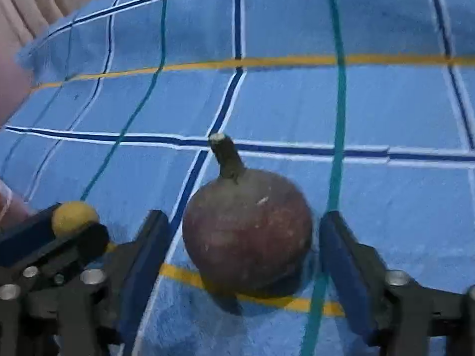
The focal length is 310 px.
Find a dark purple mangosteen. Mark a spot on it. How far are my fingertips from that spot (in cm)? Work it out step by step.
Where the fingertips would meet: pixel (244, 221), depth: about 12.9 cm
Dark purple mangosteen: pixel (247, 235), depth: about 9.7 cm
Ahead = object depth - fingertip depth = 9.7 - 12.9 = -3.2 cm
Right of the fingertips: about 0.1 cm
Down from the fingertips: about -0.4 cm
Total distance = sqrt(ahead^2 + right^2 + down^2) = sqrt((-3.2)^2 + 0.1^2 + (-0.4)^2) = 3.2 cm
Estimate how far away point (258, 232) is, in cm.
9.7
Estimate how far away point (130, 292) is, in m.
0.07
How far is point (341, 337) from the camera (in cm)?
9.5
